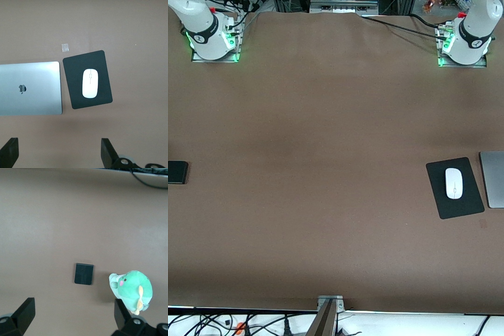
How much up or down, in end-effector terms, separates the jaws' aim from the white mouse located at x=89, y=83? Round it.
up: 2 inches

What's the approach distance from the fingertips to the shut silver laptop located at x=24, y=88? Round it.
~16 inches

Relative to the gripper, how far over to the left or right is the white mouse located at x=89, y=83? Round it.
right: 4 inches

